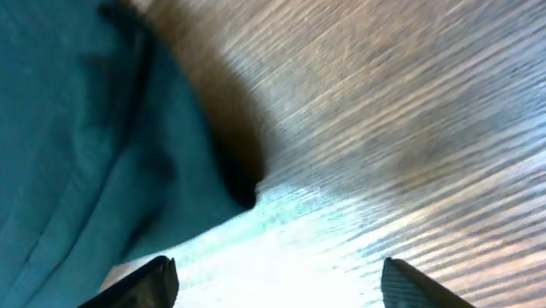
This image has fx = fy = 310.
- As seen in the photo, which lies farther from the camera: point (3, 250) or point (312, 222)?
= point (3, 250)
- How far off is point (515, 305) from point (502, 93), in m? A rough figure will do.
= 0.08
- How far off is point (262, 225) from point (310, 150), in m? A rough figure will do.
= 0.04
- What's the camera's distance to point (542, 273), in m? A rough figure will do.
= 0.11
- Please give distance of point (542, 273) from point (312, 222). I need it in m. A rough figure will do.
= 0.08
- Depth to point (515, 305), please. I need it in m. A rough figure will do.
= 0.11
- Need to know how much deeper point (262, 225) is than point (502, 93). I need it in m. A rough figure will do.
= 0.04
